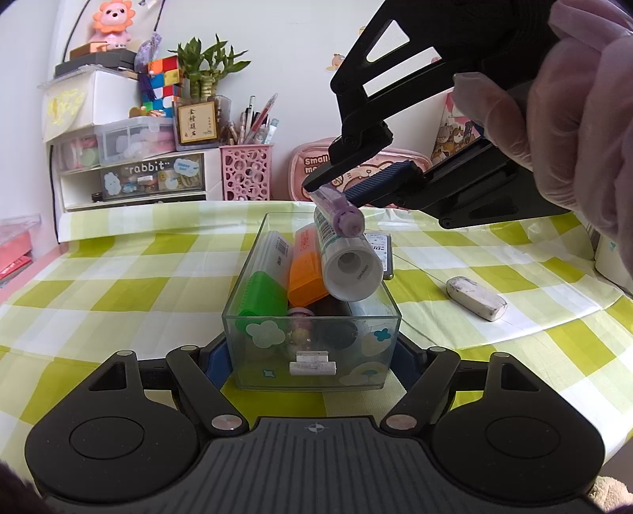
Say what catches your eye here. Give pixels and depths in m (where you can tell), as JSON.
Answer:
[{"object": "orange highlighter", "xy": [305, 265]}, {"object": "pink pen holder", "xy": [246, 172], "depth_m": 0.408}, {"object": "green highlighter", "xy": [263, 295], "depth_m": 0.126}, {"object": "clear plastic box", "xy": [313, 348]}, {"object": "white-and-green glue stick", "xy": [350, 257]}, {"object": "purple pen", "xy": [342, 212]}]

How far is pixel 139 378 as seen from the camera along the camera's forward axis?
7.2 cm

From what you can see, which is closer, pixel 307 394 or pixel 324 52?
pixel 307 394

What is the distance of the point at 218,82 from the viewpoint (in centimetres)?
37.0

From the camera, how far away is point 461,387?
0.277 feet

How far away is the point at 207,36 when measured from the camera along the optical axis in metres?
0.350

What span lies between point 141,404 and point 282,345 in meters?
0.063

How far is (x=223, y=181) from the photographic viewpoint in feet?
1.351

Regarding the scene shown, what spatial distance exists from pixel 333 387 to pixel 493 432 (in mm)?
85

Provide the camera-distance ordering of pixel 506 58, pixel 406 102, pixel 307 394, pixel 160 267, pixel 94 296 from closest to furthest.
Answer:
pixel 506 58, pixel 406 102, pixel 307 394, pixel 94 296, pixel 160 267

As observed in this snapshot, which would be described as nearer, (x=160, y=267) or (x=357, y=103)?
(x=357, y=103)

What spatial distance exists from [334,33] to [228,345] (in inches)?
19.88

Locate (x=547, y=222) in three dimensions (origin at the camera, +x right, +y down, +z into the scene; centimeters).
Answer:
(34.9, -6.7, 34.0)

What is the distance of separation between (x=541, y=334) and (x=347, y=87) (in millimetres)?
200

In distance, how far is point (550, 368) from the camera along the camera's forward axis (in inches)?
5.21

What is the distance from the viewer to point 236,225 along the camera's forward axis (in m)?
0.338

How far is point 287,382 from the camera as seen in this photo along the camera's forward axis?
4.88 inches

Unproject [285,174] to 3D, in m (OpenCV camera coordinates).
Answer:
(-0.049, -0.150, 0.467)
